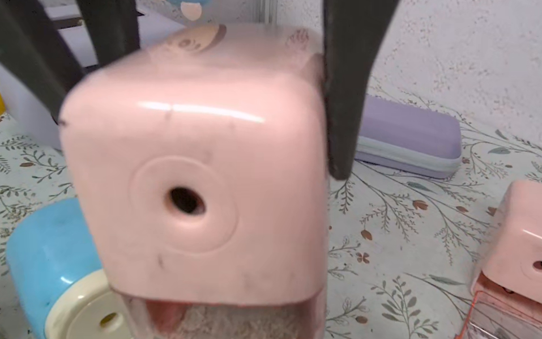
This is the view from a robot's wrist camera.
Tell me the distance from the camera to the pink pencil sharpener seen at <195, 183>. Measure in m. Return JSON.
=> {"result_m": 0.07}
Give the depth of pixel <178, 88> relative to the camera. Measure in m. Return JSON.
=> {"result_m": 0.07}
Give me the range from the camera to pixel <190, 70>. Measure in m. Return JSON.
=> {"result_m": 0.08}
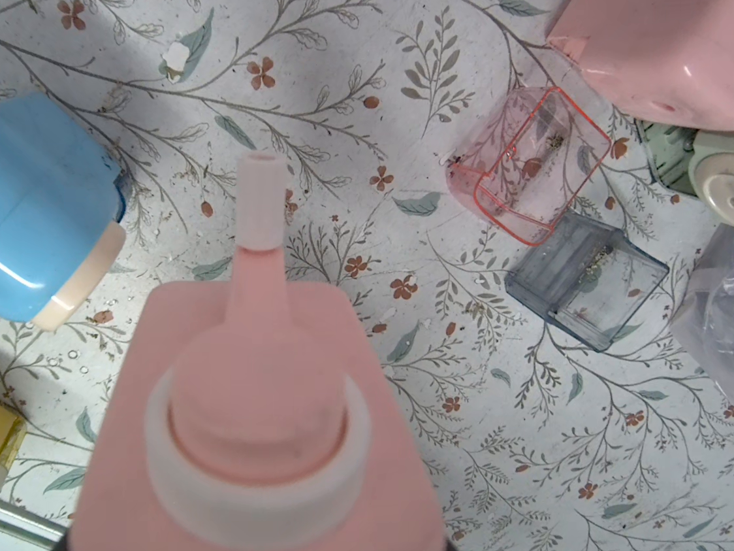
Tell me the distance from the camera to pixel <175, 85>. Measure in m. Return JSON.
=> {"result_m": 0.19}
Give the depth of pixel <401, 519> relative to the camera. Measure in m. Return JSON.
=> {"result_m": 0.07}
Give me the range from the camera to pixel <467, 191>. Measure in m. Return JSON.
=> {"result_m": 0.26}
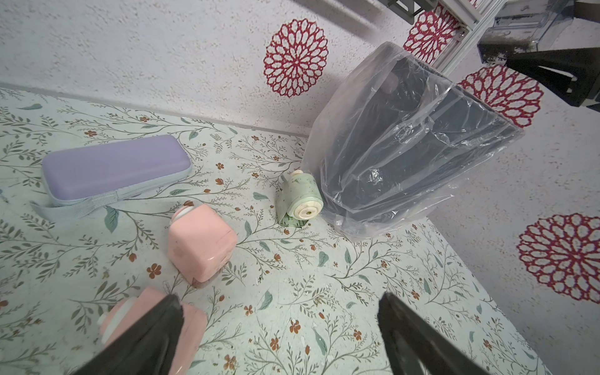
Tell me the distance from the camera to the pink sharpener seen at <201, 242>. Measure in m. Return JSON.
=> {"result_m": 0.23}
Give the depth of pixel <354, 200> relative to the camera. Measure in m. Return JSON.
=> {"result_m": 0.36}
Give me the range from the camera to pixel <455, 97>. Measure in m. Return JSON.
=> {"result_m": 0.25}
